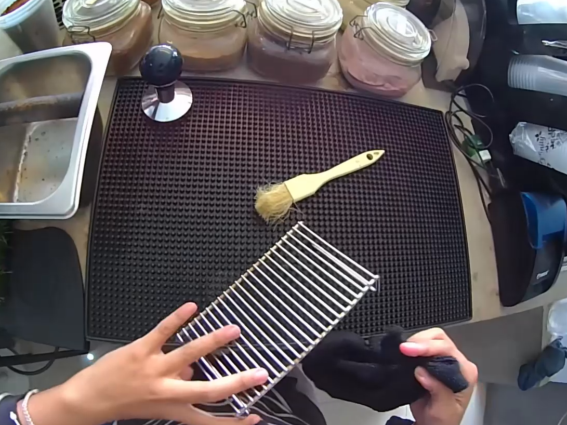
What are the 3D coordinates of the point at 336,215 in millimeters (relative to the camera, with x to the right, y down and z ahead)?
(56, 3, 340)

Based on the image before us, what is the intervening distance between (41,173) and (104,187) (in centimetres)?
9.0

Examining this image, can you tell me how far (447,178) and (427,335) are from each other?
9.82 inches

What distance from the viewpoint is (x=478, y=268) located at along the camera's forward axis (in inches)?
14.78

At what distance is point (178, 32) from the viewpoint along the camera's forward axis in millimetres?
304

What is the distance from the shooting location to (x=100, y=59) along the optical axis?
0.229 meters

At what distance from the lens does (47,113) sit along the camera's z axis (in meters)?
0.212

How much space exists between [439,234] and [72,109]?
0.415 metres

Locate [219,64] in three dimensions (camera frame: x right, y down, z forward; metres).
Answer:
(-0.074, -0.172, 0.339)

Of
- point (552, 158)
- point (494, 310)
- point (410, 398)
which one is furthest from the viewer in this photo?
point (494, 310)

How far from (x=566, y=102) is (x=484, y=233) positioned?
1.177 ft

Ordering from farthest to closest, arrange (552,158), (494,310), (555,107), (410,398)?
(555,107) > (494,310) > (552,158) > (410,398)

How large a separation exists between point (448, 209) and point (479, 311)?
0.146 metres

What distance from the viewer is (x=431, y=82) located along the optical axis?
1.430ft

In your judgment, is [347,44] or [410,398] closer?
[410,398]

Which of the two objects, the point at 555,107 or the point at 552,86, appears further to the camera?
the point at 555,107

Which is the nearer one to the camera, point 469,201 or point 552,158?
point 552,158

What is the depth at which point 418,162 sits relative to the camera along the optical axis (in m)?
0.387

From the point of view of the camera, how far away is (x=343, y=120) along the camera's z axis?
1.246 feet

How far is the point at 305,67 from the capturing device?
1.160ft

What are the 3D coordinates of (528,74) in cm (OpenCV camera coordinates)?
(34.1, -18.9, 31.4)

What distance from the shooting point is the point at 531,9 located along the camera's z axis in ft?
0.889

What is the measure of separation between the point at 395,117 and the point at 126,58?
1.137ft
